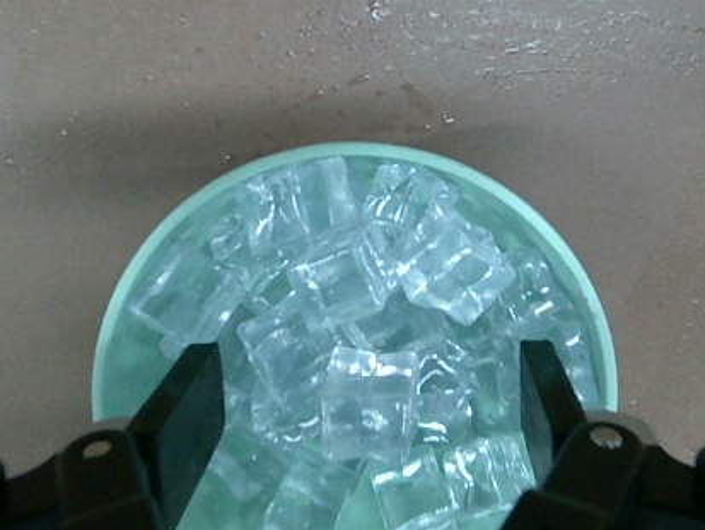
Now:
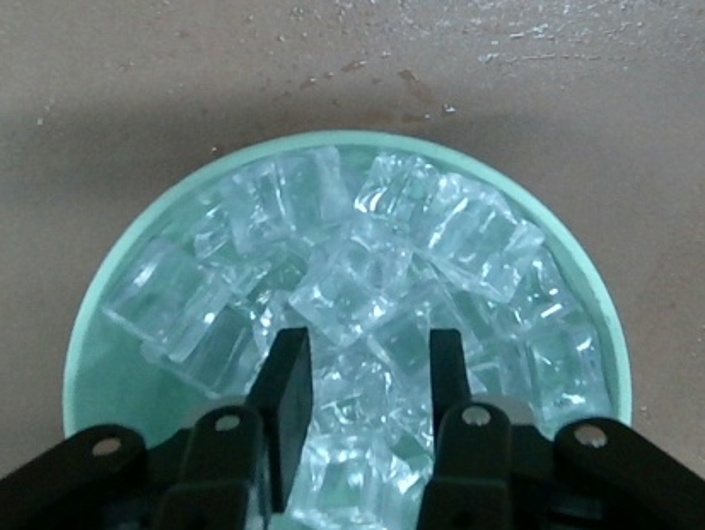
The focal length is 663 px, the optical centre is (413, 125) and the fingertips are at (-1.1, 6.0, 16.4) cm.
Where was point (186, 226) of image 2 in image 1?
[204, 230]
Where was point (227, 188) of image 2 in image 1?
[242, 195]
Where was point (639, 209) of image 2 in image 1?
[627, 213]
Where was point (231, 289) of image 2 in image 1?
[245, 289]
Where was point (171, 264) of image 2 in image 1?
[190, 265]
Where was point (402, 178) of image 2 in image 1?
[406, 186]
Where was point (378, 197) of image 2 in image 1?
[383, 204]
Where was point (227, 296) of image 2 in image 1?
[242, 295]
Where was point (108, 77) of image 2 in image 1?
[128, 90]
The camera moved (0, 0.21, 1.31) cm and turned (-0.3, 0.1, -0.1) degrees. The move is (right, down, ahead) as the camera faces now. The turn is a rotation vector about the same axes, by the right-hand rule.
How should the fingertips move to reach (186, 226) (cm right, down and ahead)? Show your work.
Match in image 1: (204, 230)
Lens distortion: small
Corrected for the turn = (204, 230) rotated by (0.3, -0.1, 0.1) degrees = (203, 226)
Disparity in x = 203 - 186 = 17 px
Pixels from centre = 203 - 413 = -210 px
Depth = (focal length * move right - pixels from centre * move ahead) / disparity = (663 * 0 - (-210) * 1.31) / 17 = (0 - (-275.1)) / 17 = 275.1 / 17 = 16.2 cm
Right of the camera = (x - centre x) * depth / focal length = (186 - 413) * 16.2 / 663 = -5.5 cm
Down from the camera = (y - centre y) * depth / focal length = (226 - 125) * 16.2 / 663 = 2.5 cm
Offset = (right, down, depth) - fingertips = (-5.5, 2.5, 16.2) - (-1.1, 6.0, 16.4) = (-4.4, -3.5, -0.2) cm
If I closed now, would that point be between the fingertips? no
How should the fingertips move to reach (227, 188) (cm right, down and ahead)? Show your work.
Match in image 1: (242, 195)
Lens distortion: small
Corrected for the turn = (242, 195) rotated by (0.3, -0.1, 0.1) degrees = (241, 191)
Disparity in x = 241 - 227 = 14 px
Pixels from centre = 241 - 413 = -172 px
Depth = (focal length * move right - pixels from centre * move ahead) / disparity = (663 * 0 - (-172) * 1.31) / 14 = (0 - (-225.32)) / 14 = 225.32 / 14 = 16.1 cm
Right of the camera = (x - centre x) * depth / focal length = (227 - 413) * 16.1 / 663 = -4.5 cm
Down from the camera = (y - centre y) * depth / focal length = (188 - 125) * 16.1 / 663 = 1.5 cm
Offset = (right, down, depth) - fingertips = (-4.5, 1.5, 16.1) - (-1.1, 6.0, 16.4) = (-3.4, -4.5, -0.3) cm
If I closed now, would that point be between the fingertips? no
